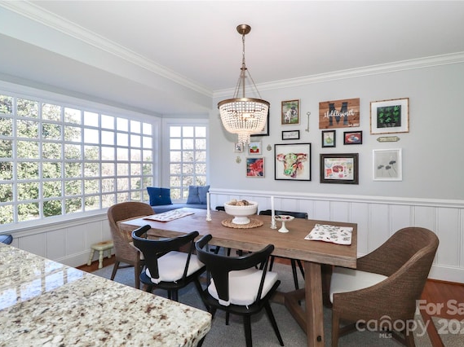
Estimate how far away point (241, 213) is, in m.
2.055
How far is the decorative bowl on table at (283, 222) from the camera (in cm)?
203.9
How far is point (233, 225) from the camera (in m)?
2.154
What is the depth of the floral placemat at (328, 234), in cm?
183.4
